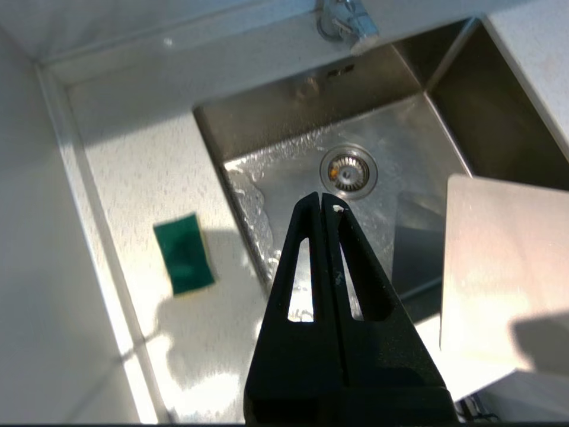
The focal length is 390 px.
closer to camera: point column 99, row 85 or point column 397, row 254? point column 99, row 85
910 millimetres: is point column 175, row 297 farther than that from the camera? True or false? false
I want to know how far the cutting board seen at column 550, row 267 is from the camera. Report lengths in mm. 510 millimetres
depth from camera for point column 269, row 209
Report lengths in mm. 765 millimetres
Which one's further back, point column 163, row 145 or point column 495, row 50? point column 495, row 50
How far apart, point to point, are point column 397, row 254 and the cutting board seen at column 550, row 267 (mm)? 275 millimetres
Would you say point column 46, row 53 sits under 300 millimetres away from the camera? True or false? false
